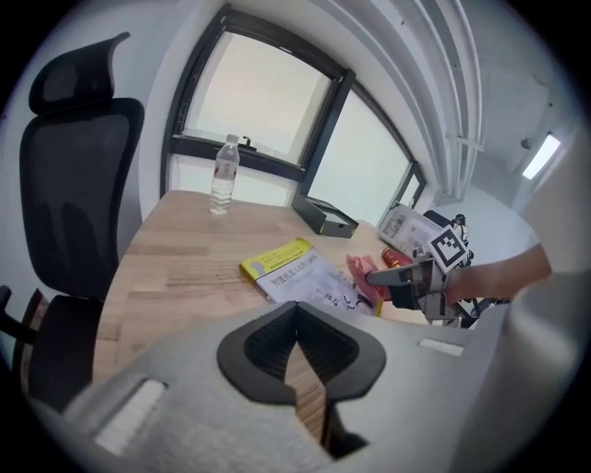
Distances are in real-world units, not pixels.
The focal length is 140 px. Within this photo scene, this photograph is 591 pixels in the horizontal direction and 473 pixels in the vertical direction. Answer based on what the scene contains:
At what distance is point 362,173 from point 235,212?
52.97 inches

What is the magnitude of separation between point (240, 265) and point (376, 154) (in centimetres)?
165.1

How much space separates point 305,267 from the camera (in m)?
0.296

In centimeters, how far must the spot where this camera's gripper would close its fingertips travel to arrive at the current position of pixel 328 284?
18.2

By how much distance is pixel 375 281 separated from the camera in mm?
235

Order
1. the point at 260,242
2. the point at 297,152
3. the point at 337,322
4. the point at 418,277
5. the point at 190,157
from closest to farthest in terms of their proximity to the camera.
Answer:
the point at 337,322
the point at 418,277
the point at 260,242
the point at 190,157
the point at 297,152

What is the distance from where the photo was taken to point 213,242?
28.1cm

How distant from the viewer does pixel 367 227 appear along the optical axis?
93.4 centimetres

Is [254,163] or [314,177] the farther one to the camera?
[314,177]

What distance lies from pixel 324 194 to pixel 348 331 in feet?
4.032

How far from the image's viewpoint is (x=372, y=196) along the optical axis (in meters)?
1.559

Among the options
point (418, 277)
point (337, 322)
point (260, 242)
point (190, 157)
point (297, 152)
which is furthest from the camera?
point (297, 152)

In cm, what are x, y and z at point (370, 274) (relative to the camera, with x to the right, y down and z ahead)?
(14.7, 7.9, 24.6)

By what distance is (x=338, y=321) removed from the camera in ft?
0.221

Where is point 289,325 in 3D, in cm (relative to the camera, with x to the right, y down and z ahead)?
(-0.4, 6.8, 9.3)

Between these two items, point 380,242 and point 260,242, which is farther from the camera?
point 380,242

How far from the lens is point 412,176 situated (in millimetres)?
1814

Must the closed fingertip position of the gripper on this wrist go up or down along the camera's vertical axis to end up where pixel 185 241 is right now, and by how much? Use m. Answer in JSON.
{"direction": "up", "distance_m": 0.038}

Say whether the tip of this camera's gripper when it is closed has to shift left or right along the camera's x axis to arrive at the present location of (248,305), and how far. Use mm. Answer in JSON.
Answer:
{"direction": "left", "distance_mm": 79}

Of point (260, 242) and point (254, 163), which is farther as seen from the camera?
point (254, 163)

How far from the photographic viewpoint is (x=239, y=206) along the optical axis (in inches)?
19.34

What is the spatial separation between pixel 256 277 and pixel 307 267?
0.117m

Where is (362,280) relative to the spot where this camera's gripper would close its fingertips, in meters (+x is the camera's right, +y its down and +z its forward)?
(0.128, 0.040, 0.149)

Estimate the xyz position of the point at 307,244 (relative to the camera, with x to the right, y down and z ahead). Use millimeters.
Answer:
(33, 27, 365)

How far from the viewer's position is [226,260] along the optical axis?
25.2 centimetres

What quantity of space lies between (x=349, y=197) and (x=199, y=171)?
1.322 m

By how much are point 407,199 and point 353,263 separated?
2.838 m
